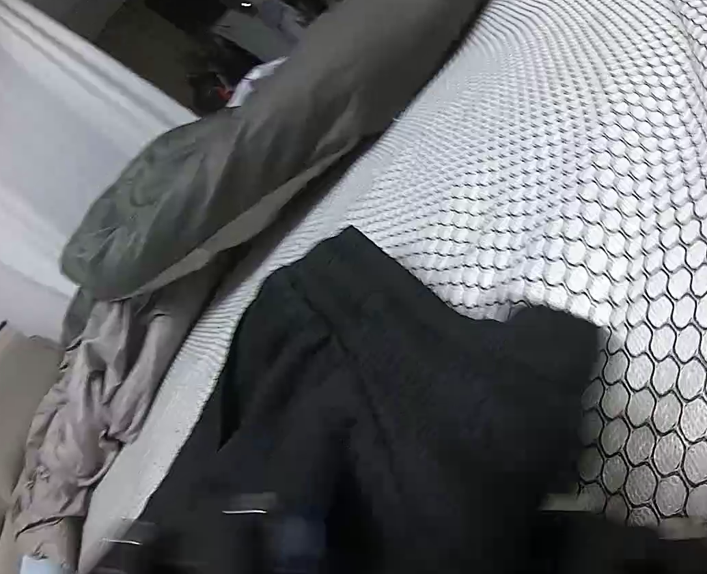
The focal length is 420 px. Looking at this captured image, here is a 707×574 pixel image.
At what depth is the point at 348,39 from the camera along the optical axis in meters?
0.413

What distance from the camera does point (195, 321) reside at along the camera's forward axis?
81.3 centimetres

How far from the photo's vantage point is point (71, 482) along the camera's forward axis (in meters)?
0.907

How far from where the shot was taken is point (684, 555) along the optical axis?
5.2cm

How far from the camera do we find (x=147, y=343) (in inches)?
31.27

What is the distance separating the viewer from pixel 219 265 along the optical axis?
789 millimetres

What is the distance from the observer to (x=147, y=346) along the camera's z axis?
0.794 m

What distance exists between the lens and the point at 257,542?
73 mm
